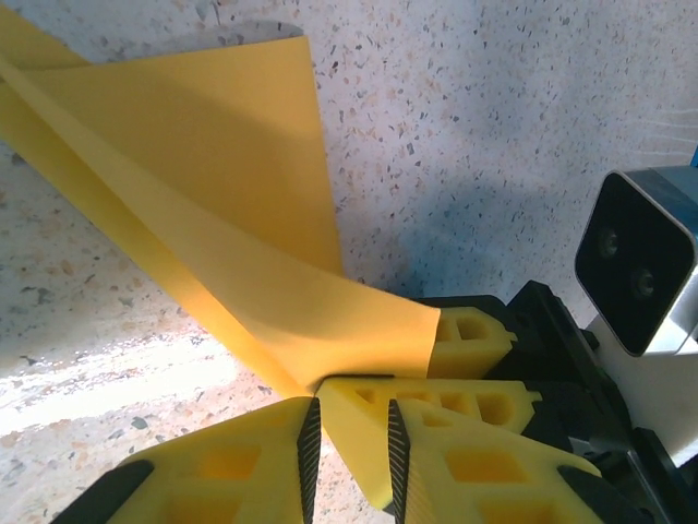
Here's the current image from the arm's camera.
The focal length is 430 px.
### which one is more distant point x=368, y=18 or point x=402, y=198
point x=402, y=198

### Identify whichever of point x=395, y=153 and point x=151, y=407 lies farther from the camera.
point x=395, y=153

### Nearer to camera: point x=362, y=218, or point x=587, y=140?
point x=362, y=218

